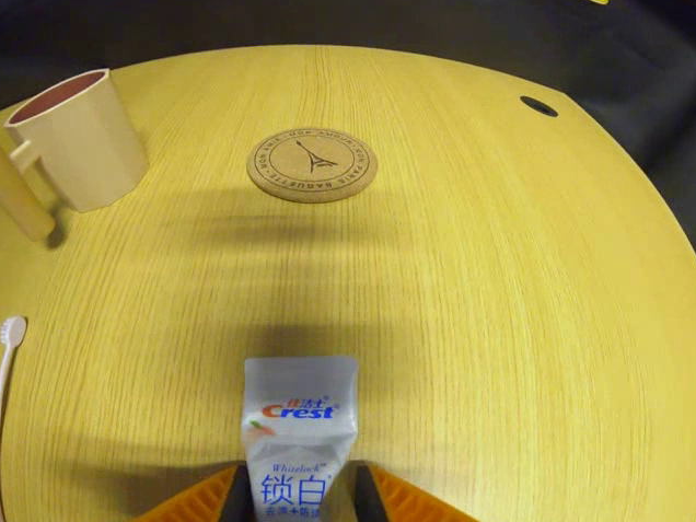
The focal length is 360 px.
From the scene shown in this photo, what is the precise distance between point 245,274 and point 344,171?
10.7 cm

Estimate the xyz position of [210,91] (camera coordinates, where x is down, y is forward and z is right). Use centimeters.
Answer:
(-20.5, 30.5, -12.9)

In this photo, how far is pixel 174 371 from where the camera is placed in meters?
0.142

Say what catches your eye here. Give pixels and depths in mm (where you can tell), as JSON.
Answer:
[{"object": "yellow wooden worktop", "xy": [528, 335], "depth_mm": 173}, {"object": "white printed plastic tube", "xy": [300, 464]}]

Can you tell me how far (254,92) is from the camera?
304 millimetres

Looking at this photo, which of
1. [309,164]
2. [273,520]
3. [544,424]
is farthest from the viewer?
[309,164]

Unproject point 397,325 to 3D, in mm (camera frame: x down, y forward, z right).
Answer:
(35, 168, 25)

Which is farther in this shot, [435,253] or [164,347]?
[435,253]

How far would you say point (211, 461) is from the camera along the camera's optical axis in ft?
0.391

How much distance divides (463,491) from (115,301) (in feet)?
0.688

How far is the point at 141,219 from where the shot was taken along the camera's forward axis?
0.647 feet

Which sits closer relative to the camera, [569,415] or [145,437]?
[145,437]

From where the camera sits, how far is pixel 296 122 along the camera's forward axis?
0.884ft

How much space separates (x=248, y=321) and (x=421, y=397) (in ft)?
0.301

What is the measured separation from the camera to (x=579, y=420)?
0.145 metres

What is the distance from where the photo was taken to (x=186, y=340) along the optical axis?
15.2 cm

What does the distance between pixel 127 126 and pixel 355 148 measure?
0.161 m

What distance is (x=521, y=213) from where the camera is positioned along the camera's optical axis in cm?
22.9
